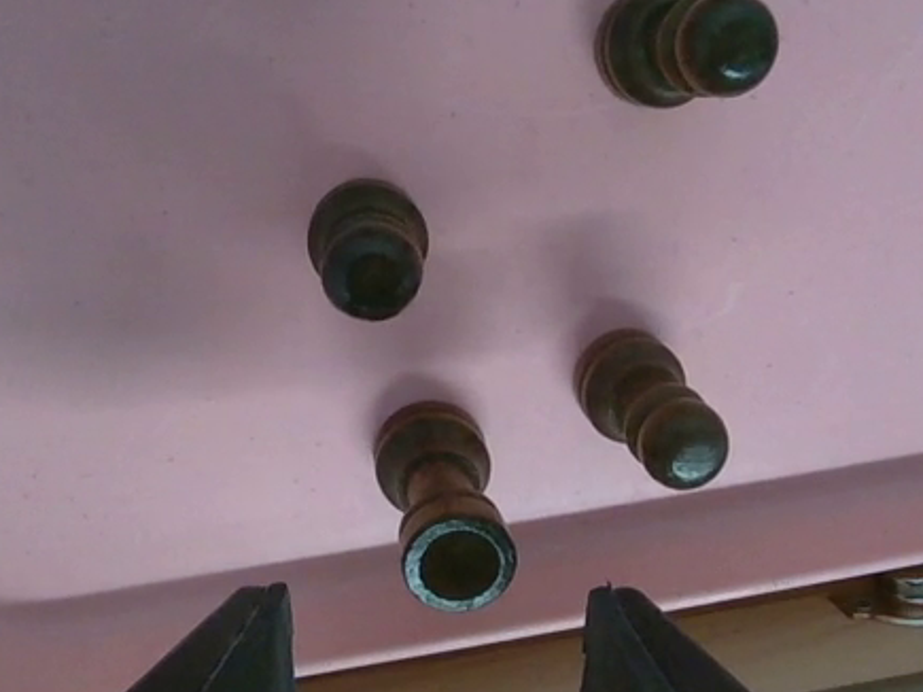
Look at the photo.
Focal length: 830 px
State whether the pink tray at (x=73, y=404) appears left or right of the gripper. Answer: left
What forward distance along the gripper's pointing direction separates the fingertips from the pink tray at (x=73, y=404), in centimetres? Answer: 3.0 centimetres
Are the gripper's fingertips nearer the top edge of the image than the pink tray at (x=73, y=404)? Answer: no
